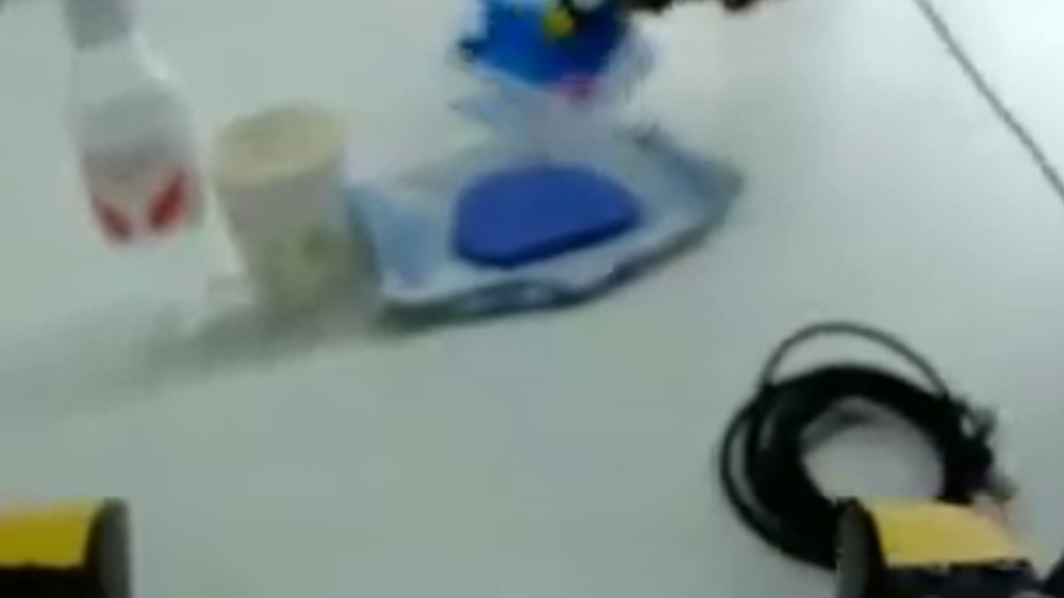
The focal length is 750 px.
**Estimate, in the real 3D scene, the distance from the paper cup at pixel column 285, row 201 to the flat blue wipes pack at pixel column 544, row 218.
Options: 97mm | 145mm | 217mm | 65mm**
145mm

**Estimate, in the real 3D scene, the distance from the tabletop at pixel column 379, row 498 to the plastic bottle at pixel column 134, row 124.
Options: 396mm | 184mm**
184mm

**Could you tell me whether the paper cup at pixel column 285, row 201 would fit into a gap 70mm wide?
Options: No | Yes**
Yes

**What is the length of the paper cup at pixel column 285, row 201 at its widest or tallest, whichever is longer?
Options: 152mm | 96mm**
96mm

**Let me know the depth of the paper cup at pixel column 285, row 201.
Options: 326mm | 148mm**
326mm

